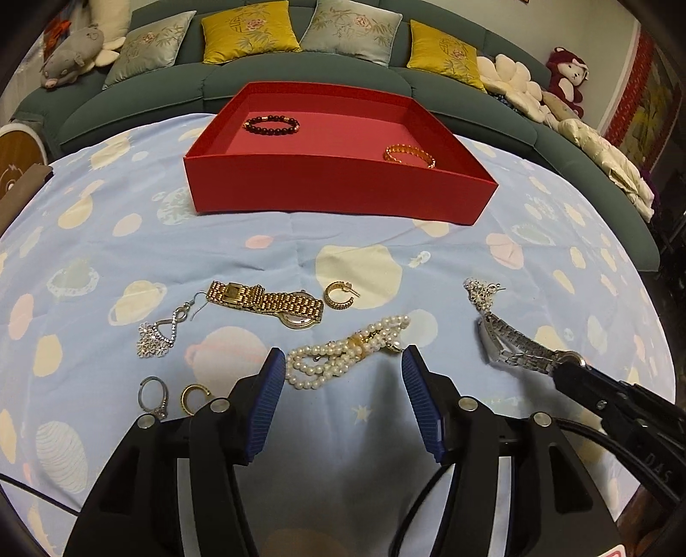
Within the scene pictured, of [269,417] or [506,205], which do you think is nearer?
[269,417]

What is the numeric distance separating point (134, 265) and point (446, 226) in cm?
24.6

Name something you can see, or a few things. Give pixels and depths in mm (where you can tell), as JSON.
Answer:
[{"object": "silver drop earring", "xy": [165, 328], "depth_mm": 125}, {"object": "gold watch", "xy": [268, 302], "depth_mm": 143}, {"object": "silver ring", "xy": [152, 394]}, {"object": "dark bead bracelet", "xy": [271, 125]}, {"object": "green sofa", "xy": [300, 77], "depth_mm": 639}, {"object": "red tray", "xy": [335, 189], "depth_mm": 178}]

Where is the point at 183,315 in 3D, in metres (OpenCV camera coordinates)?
(-0.092, 0.016, 0.132)

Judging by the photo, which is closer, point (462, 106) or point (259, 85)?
point (259, 85)

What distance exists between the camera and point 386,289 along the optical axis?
162mm

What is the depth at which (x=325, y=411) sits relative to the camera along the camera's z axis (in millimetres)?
117

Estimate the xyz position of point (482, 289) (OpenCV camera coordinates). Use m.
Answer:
(0.101, 0.001, 0.177)

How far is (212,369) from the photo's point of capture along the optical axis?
0.12m

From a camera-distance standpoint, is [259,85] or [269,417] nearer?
[269,417]

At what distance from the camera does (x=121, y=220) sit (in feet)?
0.54

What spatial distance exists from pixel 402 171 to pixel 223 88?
2.650 feet

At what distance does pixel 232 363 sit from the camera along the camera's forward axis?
123 mm

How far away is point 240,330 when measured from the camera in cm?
13.4

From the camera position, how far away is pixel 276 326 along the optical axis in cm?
14.0

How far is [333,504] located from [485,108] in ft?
4.03

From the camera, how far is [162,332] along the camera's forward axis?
12.3 centimetres

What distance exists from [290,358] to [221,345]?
0.04 metres
